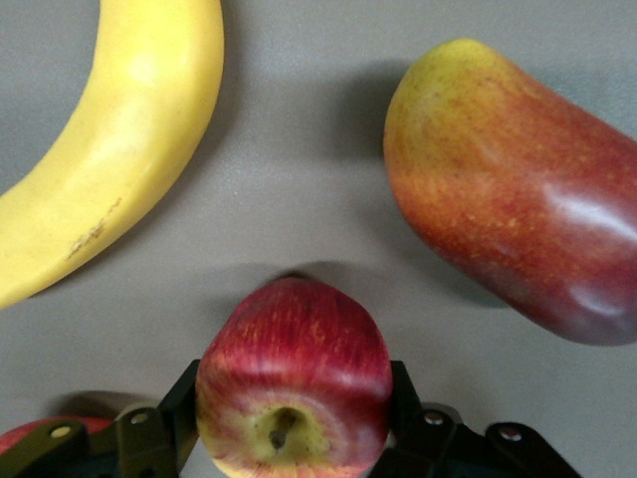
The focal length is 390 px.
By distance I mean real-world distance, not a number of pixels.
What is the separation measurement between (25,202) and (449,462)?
0.157 meters

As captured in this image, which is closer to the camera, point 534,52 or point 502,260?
point 502,260

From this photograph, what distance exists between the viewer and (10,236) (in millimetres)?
136

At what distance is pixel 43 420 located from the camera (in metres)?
0.180

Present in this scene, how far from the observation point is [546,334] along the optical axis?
0.181 meters

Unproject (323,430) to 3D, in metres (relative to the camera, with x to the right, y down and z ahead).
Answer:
(0.001, 0.059, 0.121)

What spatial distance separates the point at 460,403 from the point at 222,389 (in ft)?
0.427

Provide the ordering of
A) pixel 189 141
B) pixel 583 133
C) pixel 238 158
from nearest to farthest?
1. pixel 583 133
2. pixel 189 141
3. pixel 238 158

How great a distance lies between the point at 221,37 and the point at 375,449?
146mm

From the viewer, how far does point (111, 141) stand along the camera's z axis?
0.403 feet

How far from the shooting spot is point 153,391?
195mm

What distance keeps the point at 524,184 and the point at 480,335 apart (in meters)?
0.097

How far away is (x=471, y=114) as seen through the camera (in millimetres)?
109

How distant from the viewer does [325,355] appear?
119 mm

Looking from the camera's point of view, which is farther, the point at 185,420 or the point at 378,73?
the point at 378,73

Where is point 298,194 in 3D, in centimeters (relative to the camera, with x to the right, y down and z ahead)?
(-1.0, -2.1, 16.5)

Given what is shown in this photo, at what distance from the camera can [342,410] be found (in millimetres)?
117
